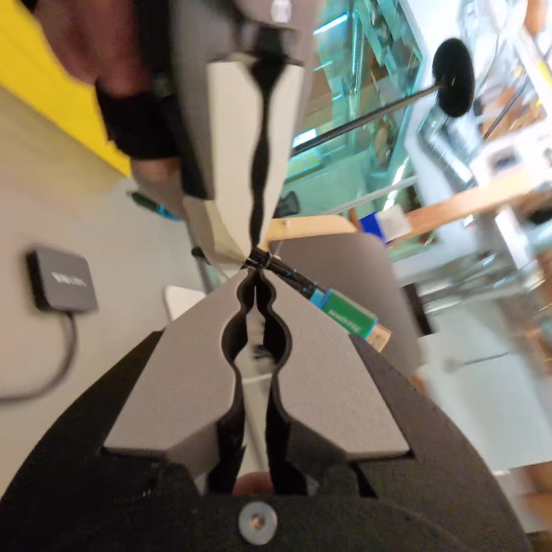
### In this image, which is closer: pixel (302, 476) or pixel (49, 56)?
Pixel (302, 476).

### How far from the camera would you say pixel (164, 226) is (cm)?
Approximately 57.9 cm.

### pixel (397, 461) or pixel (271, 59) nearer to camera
Pixel (397, 461).

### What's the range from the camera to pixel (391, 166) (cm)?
Approximately 496.5 cm.

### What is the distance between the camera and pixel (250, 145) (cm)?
Approximately 12.8 cm.

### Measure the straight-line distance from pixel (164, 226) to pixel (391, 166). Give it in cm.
Approximately 498.8 cm.

